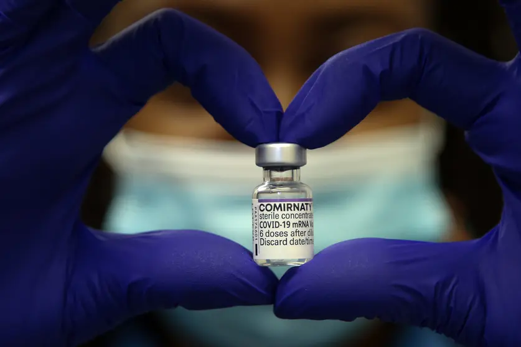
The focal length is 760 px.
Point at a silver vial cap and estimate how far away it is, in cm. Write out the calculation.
Pixel: (280, 155)
Opposite edges: (255, 155), (305, 155)
Apparent span = 305 - 255 = 50 px
Real span ≈ 1.4 cm
Distance from the camera = focal length × real span / apparent span = 760 × 1.4 / 50 = 21.3 cm
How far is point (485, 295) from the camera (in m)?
0.22
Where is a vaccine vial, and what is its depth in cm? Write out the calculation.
Pixel: (282, 208)
Opposite edges: (280, 143), (284, 264)
Apparent span = √((284 - 280)² + (264 - 143)²) = 121 px
Real span ≈ 3.3 cm
Distance from the camera = focal length × real span / apparent span = 760 × 3.3 / 121 = 20.7 cm
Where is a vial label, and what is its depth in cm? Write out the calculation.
Pixel: (282, 229)
Opposite edges: (251, 205), (313, 251)
Apparent span = √((313 - 251)² + (251 - 205)²) = 77 px
Real span ≈ 2.1 cm
Distance from the camera = focal length × real span / apparent span = 760 × 2.1 / 77 = 20.7 cm
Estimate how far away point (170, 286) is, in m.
0.22
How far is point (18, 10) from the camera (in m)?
0.20
